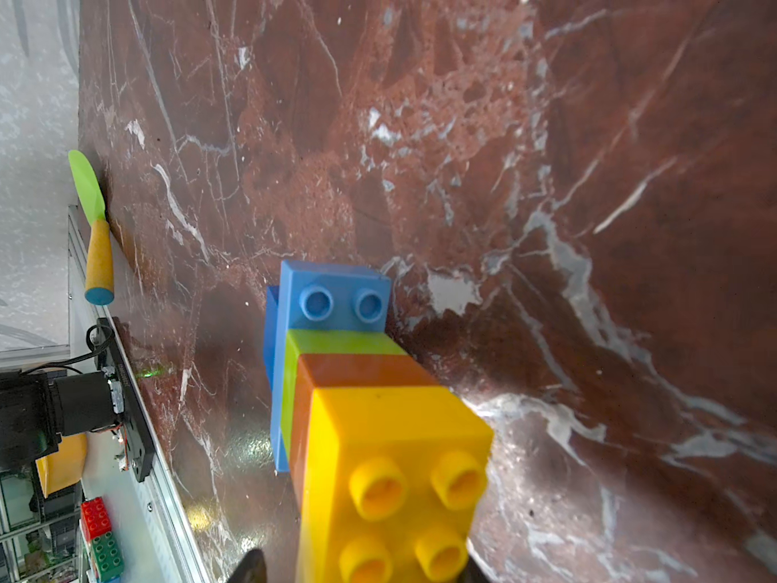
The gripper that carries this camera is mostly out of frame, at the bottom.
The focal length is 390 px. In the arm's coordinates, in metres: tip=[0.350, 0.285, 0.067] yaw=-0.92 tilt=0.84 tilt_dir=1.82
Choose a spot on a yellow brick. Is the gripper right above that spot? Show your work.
Yellow brick: at (398, 444)
Spot straight below the gripper: (356, 566)
Error right in the image ≈ 0.019 m
Error up in the image ≈ 0.038 m
Image right, in the arm's axes = (cos(yaw), sin(yaw)) = (cos(-0.92), sin(-0.92)) = (0.606, -0.796)
Image up, in the arm's axes = (-sin(yaw), cos(yaw)) = (0.796, 0.606)
Move = error right · image right + error up · image up = 0.019 · (0.606, -0.796) + 0.038 · (0.796, 0.606) = (0.042, 0.008) m
Target = tip + move = (0.350, 0.285) + (0.042, 0.008) = (0.392, 0.293) m
Length of the move = √(0.042² + 0.008²) = 0.043 m
Lined up (within 0.02 m)? 0.043 ≥ 0.02, so no
